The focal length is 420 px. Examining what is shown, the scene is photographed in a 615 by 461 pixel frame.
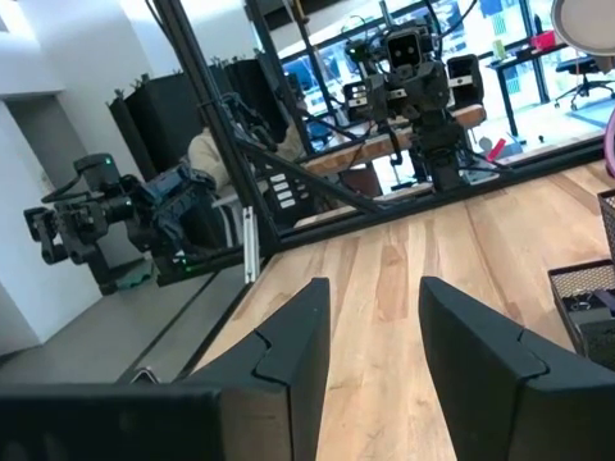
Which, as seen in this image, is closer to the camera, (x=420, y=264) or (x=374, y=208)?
(x=420, y=264)

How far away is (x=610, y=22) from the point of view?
0.440 meters

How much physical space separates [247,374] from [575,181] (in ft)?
2.273

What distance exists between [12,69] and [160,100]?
143.1 cm

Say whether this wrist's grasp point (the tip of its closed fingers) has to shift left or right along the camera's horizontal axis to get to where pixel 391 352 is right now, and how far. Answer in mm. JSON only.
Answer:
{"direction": "right", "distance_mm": 63}

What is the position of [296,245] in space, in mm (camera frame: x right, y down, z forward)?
(-20, 30, 850)

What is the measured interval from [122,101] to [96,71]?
531 millimetres

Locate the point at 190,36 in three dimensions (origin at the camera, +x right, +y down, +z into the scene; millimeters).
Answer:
(-202, -338, 741)

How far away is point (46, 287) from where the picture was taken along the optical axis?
3.711 m

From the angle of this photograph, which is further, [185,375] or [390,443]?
[185,375]

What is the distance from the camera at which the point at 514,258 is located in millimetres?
473

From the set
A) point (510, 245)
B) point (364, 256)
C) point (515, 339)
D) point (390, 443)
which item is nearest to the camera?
point (515, 339)

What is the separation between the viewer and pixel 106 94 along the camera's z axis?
13.812ft

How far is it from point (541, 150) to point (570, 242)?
0.349 metres

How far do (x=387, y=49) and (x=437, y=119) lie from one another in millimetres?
177

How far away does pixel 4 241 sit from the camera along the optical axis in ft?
11.443

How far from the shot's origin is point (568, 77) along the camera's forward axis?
3662 mm

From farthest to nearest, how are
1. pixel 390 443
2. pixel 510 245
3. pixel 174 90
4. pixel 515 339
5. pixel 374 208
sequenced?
pixel 174 90, pixel 374 208, pixel 510 245, pixel 390 443, pixel 515 339

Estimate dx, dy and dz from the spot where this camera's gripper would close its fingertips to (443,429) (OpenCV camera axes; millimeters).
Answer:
(81, 129, 191)

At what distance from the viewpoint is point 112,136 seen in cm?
432.3

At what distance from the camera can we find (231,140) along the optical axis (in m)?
0.795

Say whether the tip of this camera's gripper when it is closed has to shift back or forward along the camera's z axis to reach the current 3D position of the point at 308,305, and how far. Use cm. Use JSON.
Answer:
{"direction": "back", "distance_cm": 2.2}

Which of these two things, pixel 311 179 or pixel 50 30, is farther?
pixel 50 30

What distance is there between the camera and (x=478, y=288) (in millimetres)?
444

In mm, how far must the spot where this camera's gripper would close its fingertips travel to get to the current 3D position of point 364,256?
556

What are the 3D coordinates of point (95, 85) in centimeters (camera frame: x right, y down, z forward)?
(-204.0, -140.8, 418.9)

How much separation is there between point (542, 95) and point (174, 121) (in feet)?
11.128
